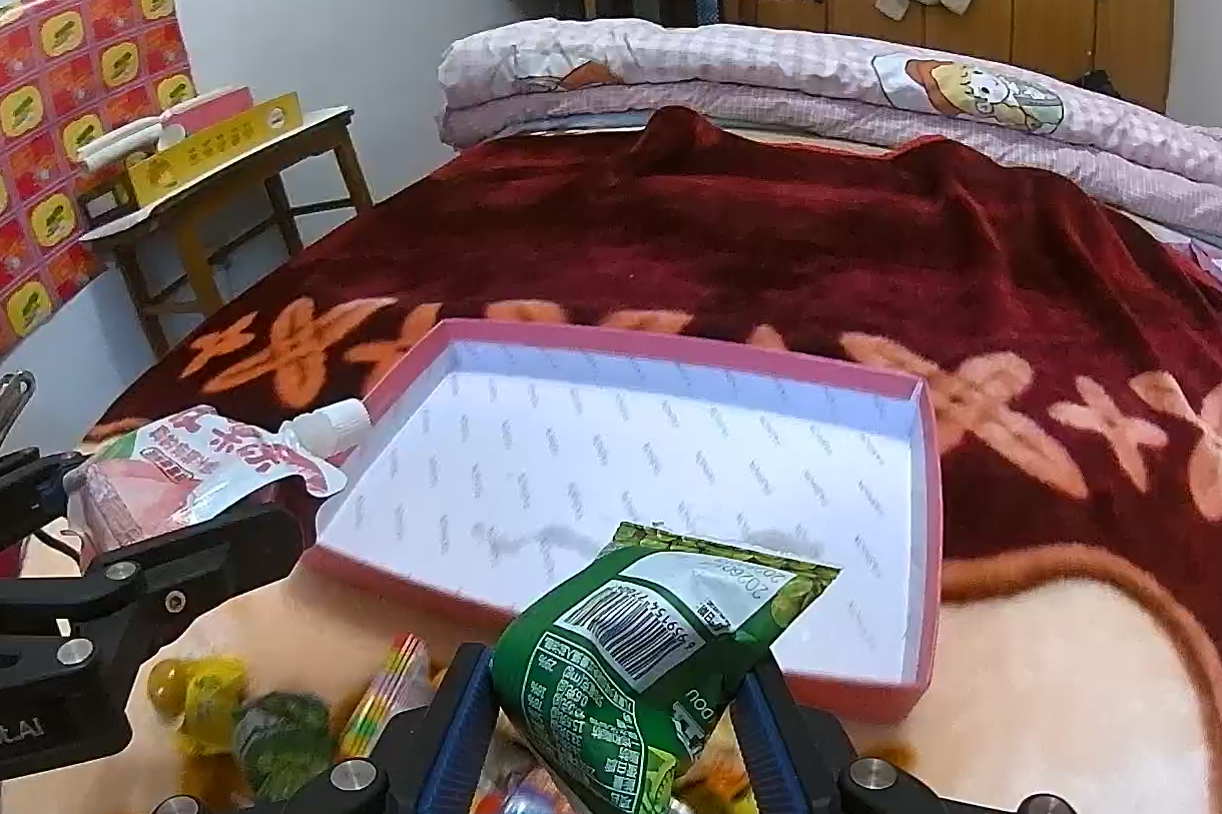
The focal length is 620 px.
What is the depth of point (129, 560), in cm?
9.7
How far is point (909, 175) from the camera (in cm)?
64.3
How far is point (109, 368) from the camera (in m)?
1.05
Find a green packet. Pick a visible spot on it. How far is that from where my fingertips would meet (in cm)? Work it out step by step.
Where the fingertips would meet: pixel (624, 668), depth ≈ 12.9 cm
Green packet: pixel (618, 673), depth ≈ 10.0 cm
Ahead = object depth − fingertip depth = 10.0 − 12.9 = -2.9 cm
Right of the fingertips ≈ -0.1 cm
Down from the fingertips ≈ -0.7 cm
Distance = √(ahead² + right² + down²) = √((-2.9)² + (-0.1)² + (-0.7)²) = 3.0 cm
